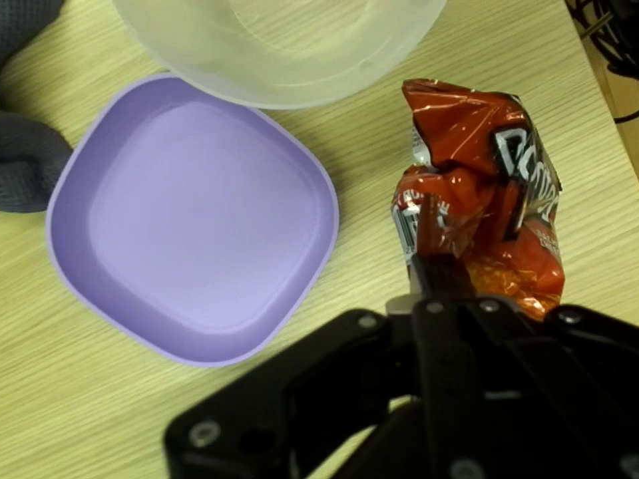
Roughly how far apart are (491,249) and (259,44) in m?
0.255

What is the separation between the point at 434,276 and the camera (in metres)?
0.147

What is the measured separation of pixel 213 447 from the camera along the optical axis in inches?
3.34

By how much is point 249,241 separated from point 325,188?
0.239 feet

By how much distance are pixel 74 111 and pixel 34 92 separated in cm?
3.2

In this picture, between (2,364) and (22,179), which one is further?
(2,364)

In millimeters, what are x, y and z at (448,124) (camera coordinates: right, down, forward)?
(46, -41, 170)

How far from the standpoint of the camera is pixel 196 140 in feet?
1.204

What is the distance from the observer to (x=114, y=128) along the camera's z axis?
35.3 centimetres

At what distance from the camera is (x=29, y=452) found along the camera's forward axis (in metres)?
0.419

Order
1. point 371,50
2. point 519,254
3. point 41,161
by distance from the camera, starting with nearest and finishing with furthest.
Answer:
point 519,254 → point 371,50 → point 41,161

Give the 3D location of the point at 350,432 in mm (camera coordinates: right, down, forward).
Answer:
(8, 47, 118)

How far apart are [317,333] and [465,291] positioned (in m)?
0.048

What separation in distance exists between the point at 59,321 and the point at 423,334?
371mm

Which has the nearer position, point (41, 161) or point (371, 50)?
point (371, 50)

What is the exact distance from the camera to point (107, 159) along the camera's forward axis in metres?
0.367

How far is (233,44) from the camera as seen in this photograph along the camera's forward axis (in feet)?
1.134

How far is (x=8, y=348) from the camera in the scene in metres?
0.407

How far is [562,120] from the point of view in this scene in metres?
0.345

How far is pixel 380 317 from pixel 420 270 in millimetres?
35

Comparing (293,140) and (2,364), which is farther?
(2,364)

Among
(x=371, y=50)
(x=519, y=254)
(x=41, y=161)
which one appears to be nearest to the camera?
(x=519, y=254)

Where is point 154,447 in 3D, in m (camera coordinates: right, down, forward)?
(-0.028, 0.035, 0.083)
